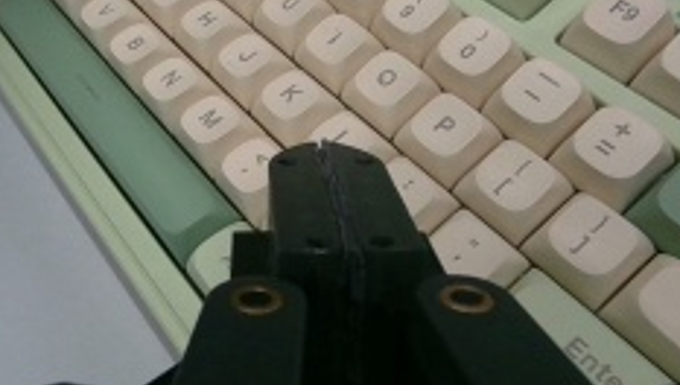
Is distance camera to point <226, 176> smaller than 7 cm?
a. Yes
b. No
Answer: b.
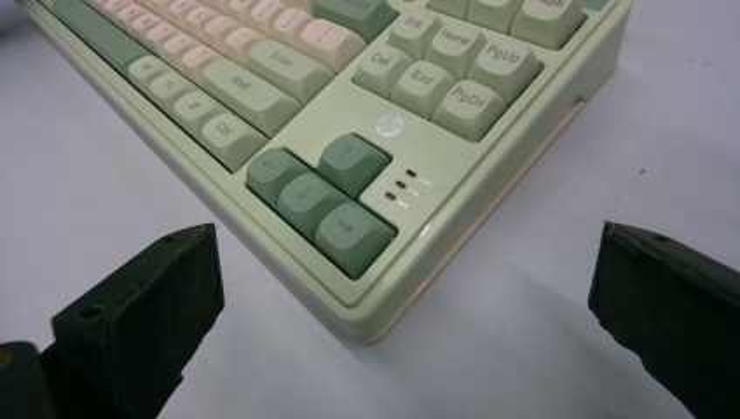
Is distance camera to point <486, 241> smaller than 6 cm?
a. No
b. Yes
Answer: a.
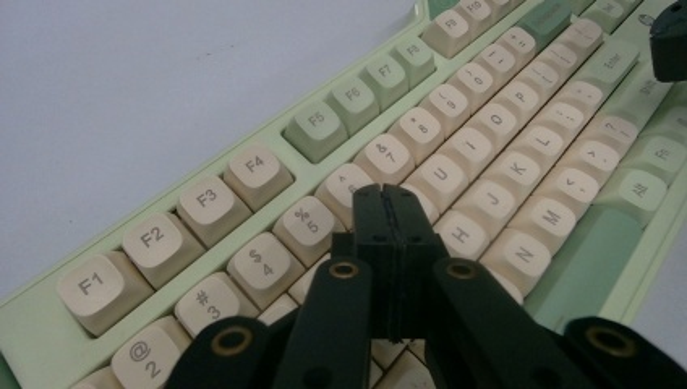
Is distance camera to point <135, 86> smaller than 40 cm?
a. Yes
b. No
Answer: a.
